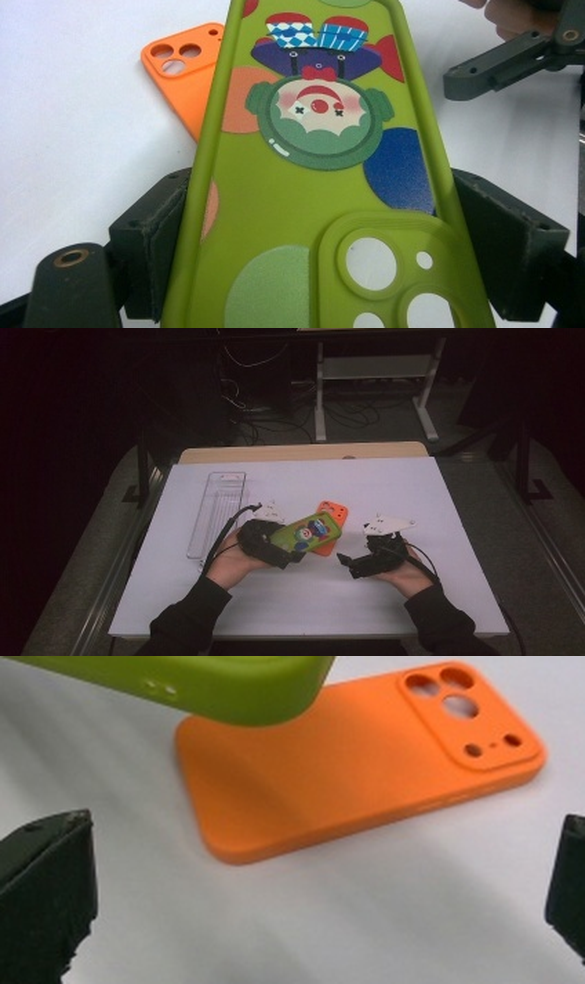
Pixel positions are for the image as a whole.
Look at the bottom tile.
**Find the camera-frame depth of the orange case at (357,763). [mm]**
About 195 millimetres.

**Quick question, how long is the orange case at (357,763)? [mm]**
Around 149 millimetres long.

